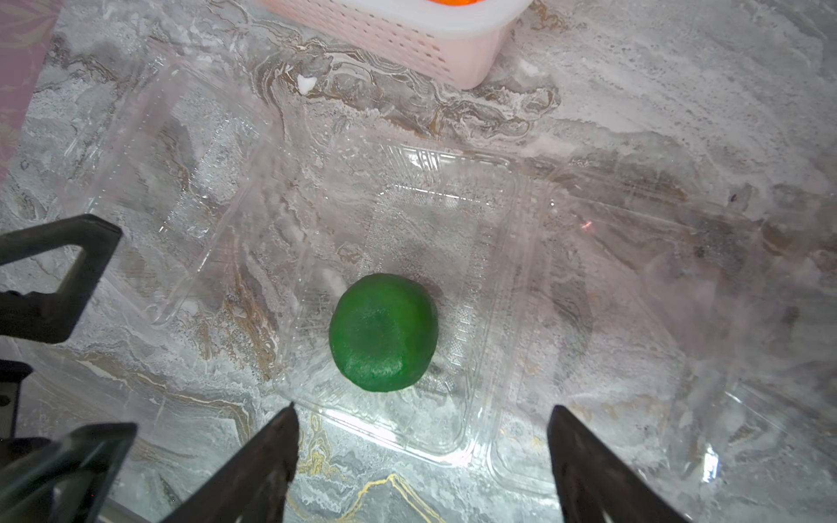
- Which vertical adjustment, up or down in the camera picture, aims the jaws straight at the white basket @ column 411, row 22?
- Up.
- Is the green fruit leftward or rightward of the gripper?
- Left.
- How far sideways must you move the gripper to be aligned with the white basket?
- Left: 0.2 inches.
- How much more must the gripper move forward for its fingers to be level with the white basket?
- 4.4 inches.
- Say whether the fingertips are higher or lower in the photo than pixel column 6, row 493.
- Higher.
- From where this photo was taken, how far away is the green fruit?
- 6.9 inches.
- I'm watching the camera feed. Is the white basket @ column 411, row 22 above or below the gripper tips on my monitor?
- Above.
